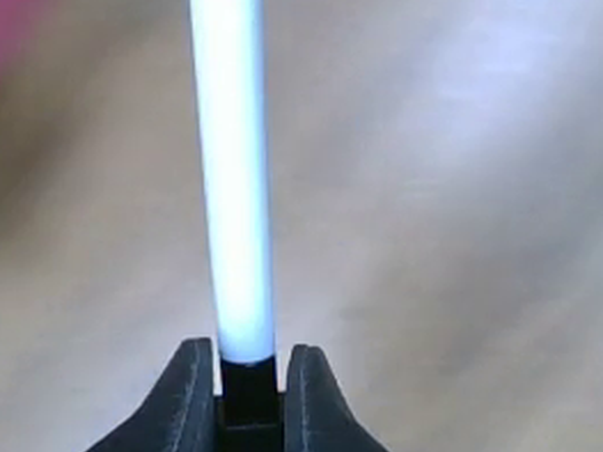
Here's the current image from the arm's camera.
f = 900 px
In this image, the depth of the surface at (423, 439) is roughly 277 millimeters.
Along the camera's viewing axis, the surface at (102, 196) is 293 millimeters out.
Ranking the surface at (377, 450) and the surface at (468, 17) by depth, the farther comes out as the surface at (468, 17).
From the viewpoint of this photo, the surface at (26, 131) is 297 millimeters away.
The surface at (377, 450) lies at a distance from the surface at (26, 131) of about 230 millimeters.
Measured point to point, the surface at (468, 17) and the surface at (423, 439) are 133 millimeters apart.
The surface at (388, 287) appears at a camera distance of 281 millimeters.
